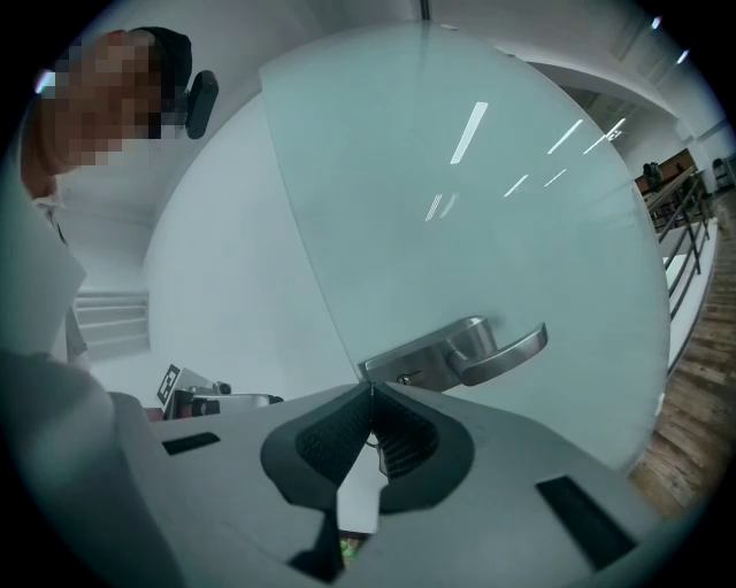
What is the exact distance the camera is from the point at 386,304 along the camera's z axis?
8.80 inches

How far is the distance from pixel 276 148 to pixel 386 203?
29.8 centimetres

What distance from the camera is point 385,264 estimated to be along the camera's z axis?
0.740ft

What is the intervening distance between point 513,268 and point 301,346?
33.1 centimetres

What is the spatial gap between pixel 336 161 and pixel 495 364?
35.7 cm

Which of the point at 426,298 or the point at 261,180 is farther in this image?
the point at 261,180

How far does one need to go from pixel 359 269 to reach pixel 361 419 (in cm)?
18.0

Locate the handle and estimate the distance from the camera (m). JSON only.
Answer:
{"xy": [506, 360], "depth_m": 0.134}

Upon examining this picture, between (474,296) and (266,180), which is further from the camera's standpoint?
(266,180)

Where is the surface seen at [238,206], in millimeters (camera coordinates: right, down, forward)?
(-294, -198, 305)

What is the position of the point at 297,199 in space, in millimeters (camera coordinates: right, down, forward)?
(-123, -160, 254)

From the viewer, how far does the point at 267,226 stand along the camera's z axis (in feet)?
0.924

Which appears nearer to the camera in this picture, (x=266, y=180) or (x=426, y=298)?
(x=426, y=298)

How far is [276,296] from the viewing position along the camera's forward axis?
0.888ft

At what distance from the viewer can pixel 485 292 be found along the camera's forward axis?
20.3 cm

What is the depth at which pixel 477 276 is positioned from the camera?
20.5 centimetres

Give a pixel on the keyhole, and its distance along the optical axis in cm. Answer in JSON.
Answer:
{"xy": [403, 378], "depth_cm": 19.9}

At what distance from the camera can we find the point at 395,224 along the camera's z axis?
225 mm

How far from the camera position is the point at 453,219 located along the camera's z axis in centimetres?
21.1
